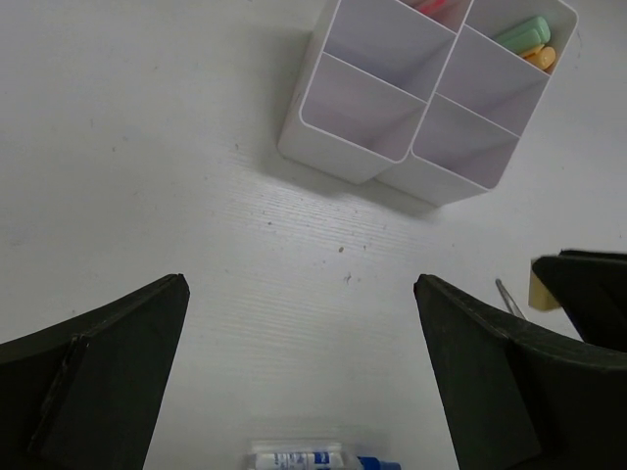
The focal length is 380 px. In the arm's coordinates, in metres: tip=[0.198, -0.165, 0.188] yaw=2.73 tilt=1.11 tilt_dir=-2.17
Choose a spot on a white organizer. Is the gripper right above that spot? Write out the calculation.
White organizer: pixel (409, 100)
Where the gripper would land: (233, 298)
Error right in the image: about 0.117 m
Error up in the image: about 0.152 m
Image right, in the arm's axes = (cos(yaw), sin(yaw)) = (cos(2.73), sin(2.73)) = (-0.916, 0.400)
Image up, in the arm's axes = (-sin(yaw), cos(yaw)) = (-0.400, -0.916)
Move = error right * image right + error up * image up = 0.117 * (-0.916, 0.400) + 0.152 * (-0.400, -0.916) = (-0.168, -0.092) m
Target = tip + move = (0.198, -0.165) + (-0.168, -0.092) = (0.030, -0.257) m
Length of the move = sqrt((-0.168)^2 + (-0.092)^2) = 0.192 m
Lined up (within 0.02 m)? 0.192 >= 0.02, so no
